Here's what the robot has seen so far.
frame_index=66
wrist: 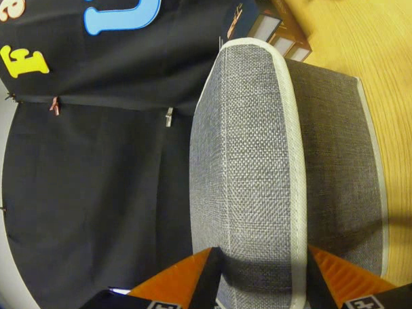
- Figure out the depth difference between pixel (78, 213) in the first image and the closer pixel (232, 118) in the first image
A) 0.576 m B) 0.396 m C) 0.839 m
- C
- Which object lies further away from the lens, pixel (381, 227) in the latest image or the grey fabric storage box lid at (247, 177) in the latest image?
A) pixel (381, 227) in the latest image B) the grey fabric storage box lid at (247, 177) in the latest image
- A
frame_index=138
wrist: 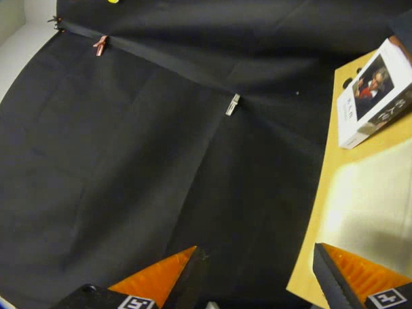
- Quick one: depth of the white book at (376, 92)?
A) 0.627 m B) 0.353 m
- B
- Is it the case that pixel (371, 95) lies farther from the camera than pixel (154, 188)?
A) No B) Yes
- A
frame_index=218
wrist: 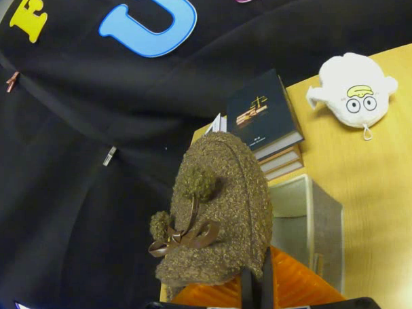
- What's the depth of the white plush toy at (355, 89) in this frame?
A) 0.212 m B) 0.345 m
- B
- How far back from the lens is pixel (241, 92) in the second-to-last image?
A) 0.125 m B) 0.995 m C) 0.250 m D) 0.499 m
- B
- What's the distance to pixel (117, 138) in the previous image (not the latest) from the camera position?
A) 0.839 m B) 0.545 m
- A
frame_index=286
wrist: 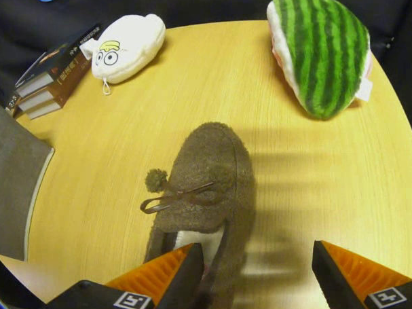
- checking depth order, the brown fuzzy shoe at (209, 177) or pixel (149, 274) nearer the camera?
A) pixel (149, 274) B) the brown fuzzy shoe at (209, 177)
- A
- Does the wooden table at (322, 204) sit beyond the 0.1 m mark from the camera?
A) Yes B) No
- A
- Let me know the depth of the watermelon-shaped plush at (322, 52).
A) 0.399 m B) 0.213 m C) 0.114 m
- B
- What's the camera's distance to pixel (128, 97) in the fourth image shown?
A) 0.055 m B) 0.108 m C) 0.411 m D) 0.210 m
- C
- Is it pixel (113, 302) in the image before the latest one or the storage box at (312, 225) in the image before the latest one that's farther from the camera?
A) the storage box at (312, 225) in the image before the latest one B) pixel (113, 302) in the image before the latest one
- B
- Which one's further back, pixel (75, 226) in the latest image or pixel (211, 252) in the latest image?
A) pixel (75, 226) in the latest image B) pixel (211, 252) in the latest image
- A
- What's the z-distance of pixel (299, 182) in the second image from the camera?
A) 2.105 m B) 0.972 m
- B
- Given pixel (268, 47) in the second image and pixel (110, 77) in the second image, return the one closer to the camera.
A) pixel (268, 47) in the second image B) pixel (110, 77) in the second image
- A
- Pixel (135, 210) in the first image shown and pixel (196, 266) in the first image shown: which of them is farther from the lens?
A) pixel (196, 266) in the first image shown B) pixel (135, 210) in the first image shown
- B
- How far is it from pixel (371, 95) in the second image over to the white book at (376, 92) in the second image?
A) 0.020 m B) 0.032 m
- A
